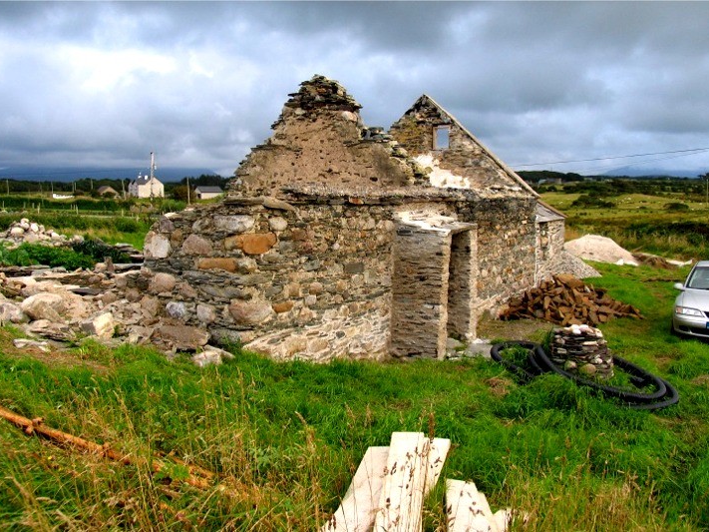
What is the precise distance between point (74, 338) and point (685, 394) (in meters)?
8.16

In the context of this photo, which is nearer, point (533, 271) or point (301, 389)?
point (301, 389)

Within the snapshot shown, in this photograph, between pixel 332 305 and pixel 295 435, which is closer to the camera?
pixel 295 435

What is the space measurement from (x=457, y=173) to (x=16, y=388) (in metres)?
14.0

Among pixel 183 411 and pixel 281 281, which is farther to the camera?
pixel 281 281

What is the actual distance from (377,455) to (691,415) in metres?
4.84

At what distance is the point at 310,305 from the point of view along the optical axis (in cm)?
750

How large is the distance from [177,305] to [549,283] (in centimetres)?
1224

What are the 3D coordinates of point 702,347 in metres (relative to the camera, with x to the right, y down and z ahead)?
(6.70, 1.57, 9.75)

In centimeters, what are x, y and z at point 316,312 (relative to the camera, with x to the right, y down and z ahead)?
(-57, 70, 763)

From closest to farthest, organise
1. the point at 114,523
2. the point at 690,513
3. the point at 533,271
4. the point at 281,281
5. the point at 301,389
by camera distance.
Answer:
the point at 114,523 → the point at 690,513 → the point at 301,389 → the point at 281,281 → the point at 533,271

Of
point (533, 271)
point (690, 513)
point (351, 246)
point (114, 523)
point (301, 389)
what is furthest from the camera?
point (533, 271)

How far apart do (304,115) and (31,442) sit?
918 centimetres

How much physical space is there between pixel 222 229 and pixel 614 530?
511cm

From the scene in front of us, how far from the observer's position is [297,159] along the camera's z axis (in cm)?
1149

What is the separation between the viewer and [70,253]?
571 inches

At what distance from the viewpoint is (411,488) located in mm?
3525

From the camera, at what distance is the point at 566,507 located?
141 inches

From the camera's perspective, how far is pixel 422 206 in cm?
1022

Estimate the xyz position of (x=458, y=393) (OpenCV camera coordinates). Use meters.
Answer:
(1.32, 1.62, 6.44)

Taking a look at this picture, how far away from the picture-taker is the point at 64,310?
6.66m

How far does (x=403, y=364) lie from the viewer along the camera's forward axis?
8959mm

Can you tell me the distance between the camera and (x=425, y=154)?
1668 centimetres
